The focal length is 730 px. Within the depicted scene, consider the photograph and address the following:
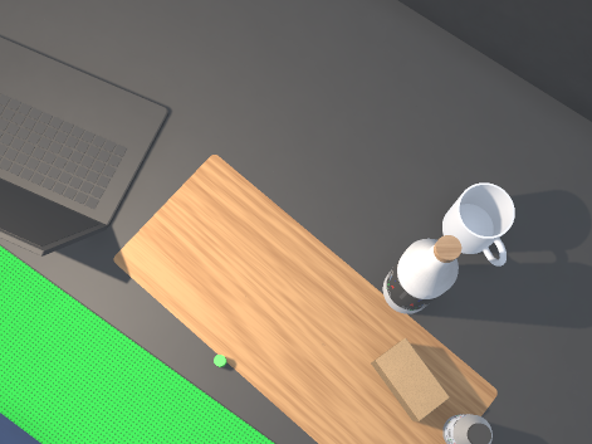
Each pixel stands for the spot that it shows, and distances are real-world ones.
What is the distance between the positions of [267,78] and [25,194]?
0.426 meters

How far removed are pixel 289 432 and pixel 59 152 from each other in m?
0.565

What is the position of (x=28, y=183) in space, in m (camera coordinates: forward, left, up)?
(1.162, 0.420, 0.061)

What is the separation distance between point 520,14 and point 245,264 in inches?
22.37

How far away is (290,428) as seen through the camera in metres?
1.086

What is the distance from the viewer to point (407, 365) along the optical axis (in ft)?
3.448

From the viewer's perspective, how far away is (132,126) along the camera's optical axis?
1.189 meters

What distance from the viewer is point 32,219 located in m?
1.044

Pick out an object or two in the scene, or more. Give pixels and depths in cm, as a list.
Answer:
- laptop [35,149]: 117.6 cm
- bottle [468,434]: 98.0 cm
- box [410,380]: 104.6 cm

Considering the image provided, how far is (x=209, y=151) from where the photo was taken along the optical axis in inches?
46.98

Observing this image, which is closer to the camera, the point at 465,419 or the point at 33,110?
the point at 465,419

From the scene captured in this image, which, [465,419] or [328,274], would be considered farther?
[328,274]

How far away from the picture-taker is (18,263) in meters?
1.825

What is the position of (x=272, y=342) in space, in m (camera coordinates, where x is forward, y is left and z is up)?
(1.117, 0.036, -0.184)

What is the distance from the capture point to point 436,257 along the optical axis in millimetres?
860

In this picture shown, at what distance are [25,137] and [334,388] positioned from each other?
24.68 inches

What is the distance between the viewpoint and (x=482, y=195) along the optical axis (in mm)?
1124
